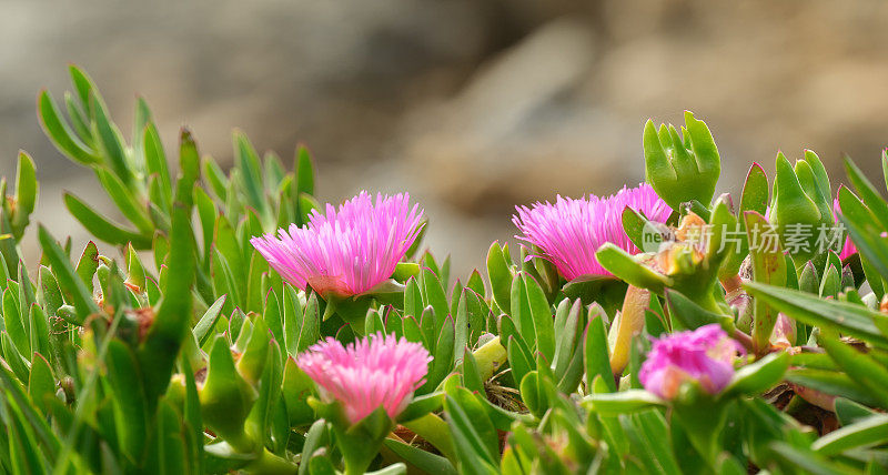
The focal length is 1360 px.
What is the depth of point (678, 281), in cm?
38.4
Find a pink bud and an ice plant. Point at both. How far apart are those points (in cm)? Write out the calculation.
Pink bud: at (367, 373), depth ≈ 36.3 cm
Ice plant: at (345, 244), depth ≈ 43.9 cm
Gap in the image plane ≈ 3.6 cm
Depth gap = 43.9 − 36.3 = 7.6 cm
Distance = √(gap in the image plane² + depth gap²) = √(3.6² + 7.6²) = 8.4 cm
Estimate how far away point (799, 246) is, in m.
0.44
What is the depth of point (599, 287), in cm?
44.7
